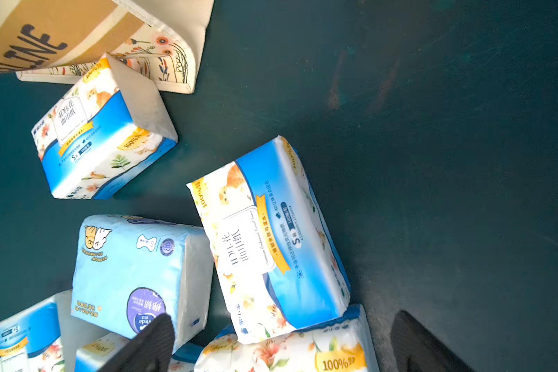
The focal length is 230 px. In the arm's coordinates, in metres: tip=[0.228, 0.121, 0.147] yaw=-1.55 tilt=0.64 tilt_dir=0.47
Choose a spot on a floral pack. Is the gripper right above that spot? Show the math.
Floral pack: pixel (310, 371)
Spot straight below the gripper: (309, 286)
Offset right in the image ≈ 0.001 m
Offset up in the image ≈ -0.051 m
Image right, in the arm's axes = (cos(yaw), sin(yaw)) = (cos(-1.55), sin(-1.55)) = (0.021, -1.000)
Image up, in the arm's axes = (-sin(yaw), cos(yaw)) = (1.000, 0.021)
Move = offset right × image right + offset up × image up = 0.001 × (0.021, -1.000) + (-0.051) × (1.000, 0.021) = (-0.051, -0.002) m
Goal = tip + move = (0.228, 0.121) + (-0.051, -0.002) = (0.177, 0.119) m
Distance to move = √((-0.051)² + (-0.002)²) = 0.051 m
Lined up (within 0.02 m)? 0.051 ≥ 0.02, so no
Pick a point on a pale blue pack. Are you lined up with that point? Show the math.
Pale blue pack: pixel (144, 262)
Spot straight below the gripper: (309, 286)
Offset right in the image ≈ -0.156 m
Offset up in the image ≈ 0.005 m
Image right, in the arm's axes = (cos(yaw), sin(yaw)) = (cos(-1.55), sin(-1.55)) = (0.021, -1.000)
Image up, in the arm's axes = (-sin(yaw), cos(yaw)) = (1.000, 0.021)
Move = offset right × image right + offset up × image up = -0.156 × (0.021, -1.000) + 0.005 × (1.000, 0.021) = (0.002, 0.156) m
Goal = tip + move = (0.228, 0.121) + (0.002, 0.156) = (0.230, 0.277) m
Distance to move = √(0.002² + 0.156²) = 0.156 m
Lined up (within 0.02 m)? 0.156 ≥ 0.02, so no
